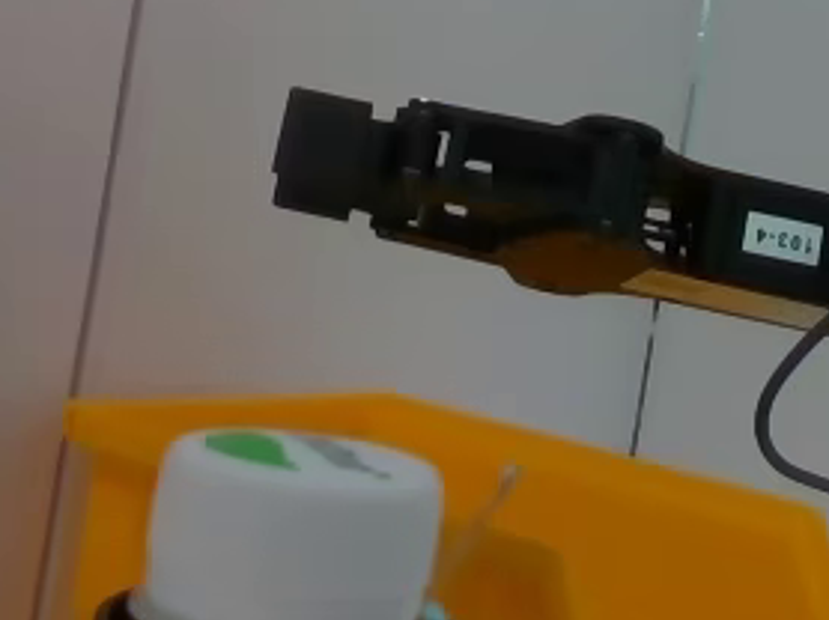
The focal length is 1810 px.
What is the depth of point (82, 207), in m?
0.56
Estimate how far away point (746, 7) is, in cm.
92.3
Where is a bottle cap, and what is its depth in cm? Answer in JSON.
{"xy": [293, 517], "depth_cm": 19.6}
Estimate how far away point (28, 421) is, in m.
0.55
